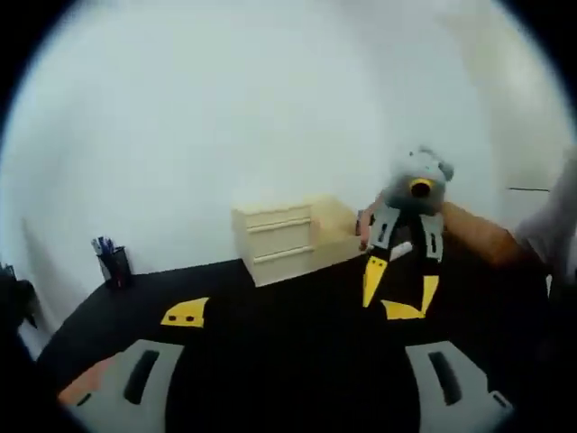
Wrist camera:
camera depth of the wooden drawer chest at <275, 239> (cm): 36.6
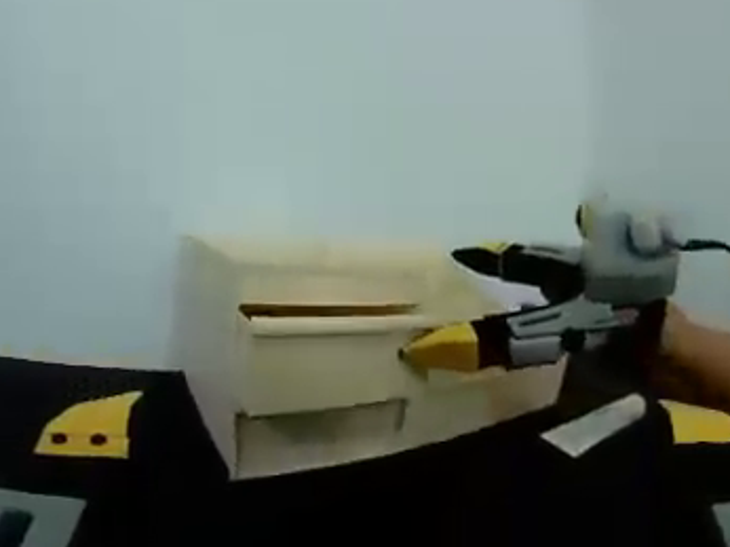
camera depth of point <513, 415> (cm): 40.3
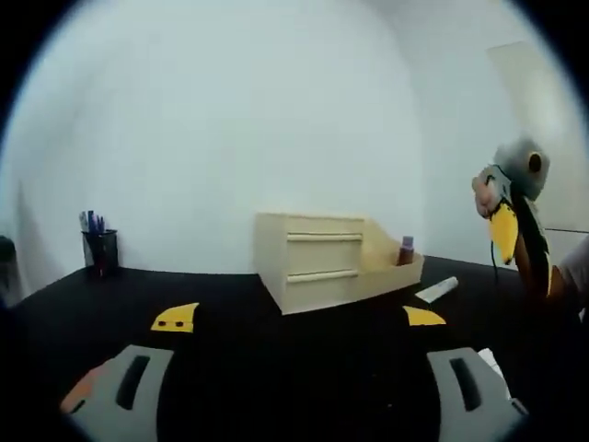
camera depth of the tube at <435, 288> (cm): 30.6
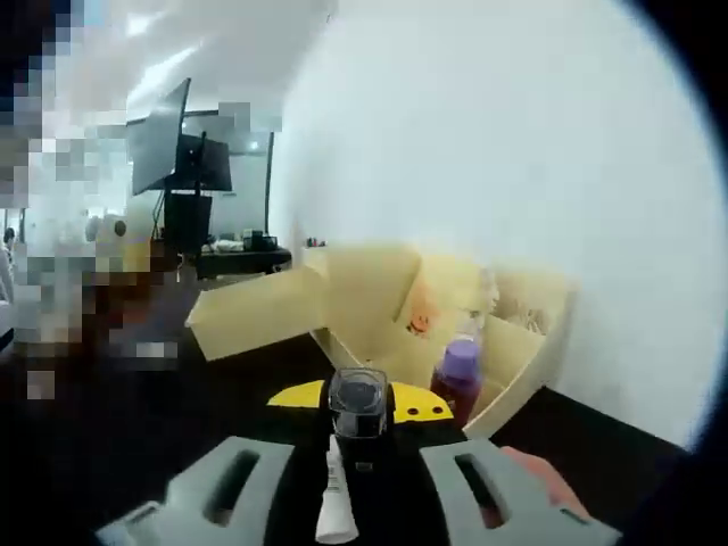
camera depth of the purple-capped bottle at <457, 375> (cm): 15.0
